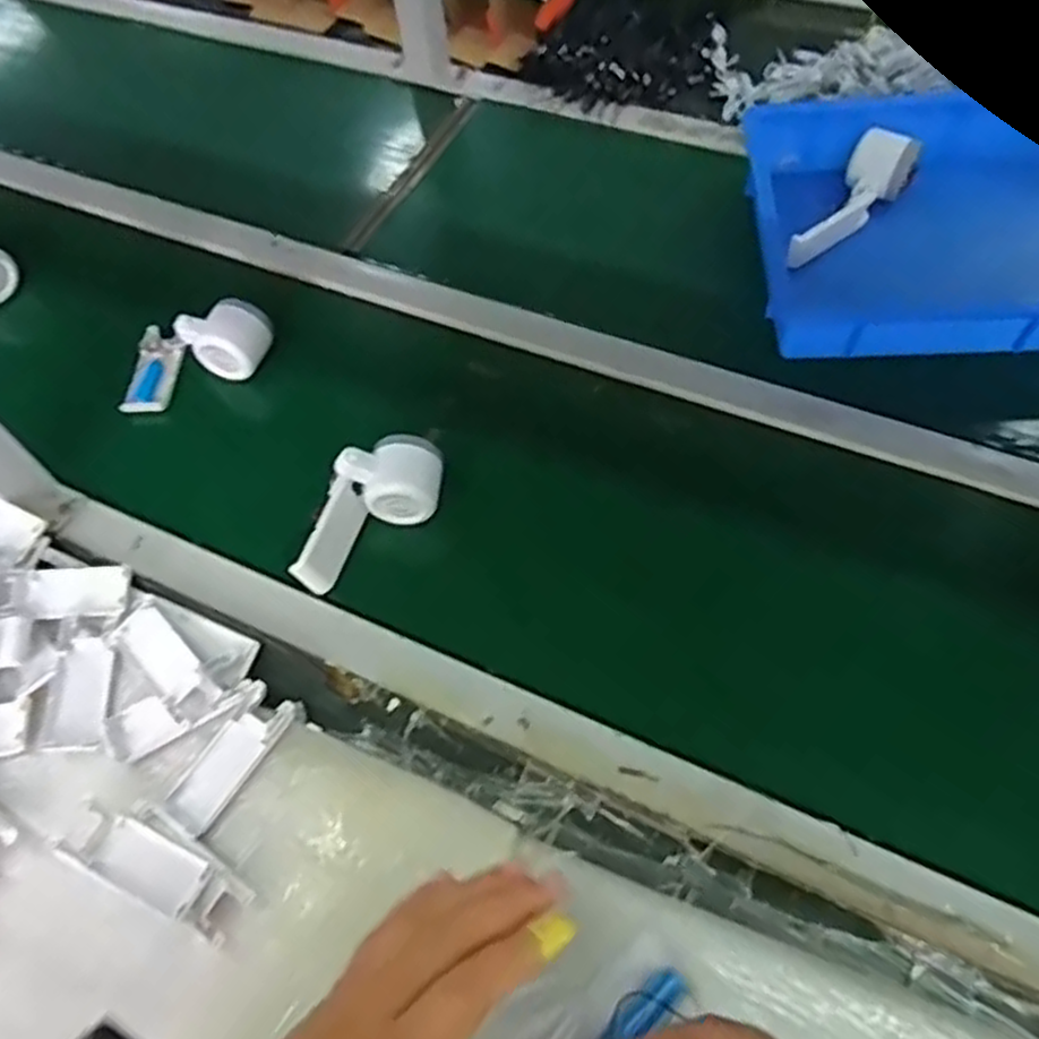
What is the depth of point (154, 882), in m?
0.52
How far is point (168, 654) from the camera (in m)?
0.60
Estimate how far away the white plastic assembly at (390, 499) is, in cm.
66.2
